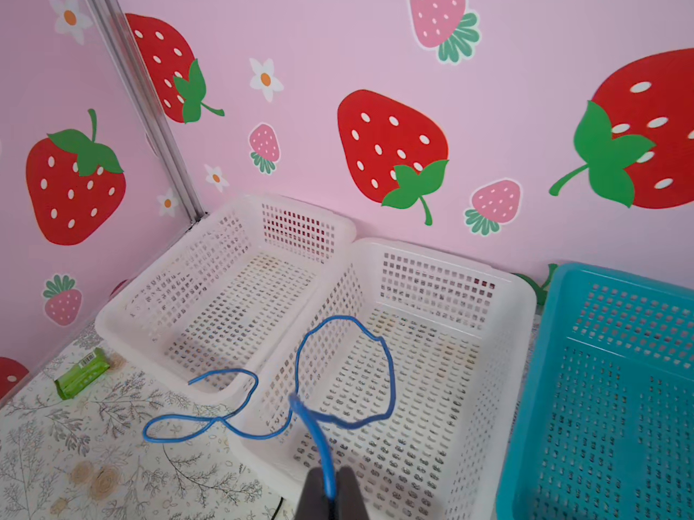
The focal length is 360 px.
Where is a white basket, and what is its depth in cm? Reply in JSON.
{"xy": [206, 311], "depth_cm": 63.8}
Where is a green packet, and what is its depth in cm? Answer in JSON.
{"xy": [88, 369], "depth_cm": 57.2}
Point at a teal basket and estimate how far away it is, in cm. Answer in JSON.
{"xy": [671, 376], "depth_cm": 47.3}
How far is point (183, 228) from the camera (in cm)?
87.9
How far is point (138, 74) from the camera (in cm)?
66.8
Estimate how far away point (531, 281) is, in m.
0.58
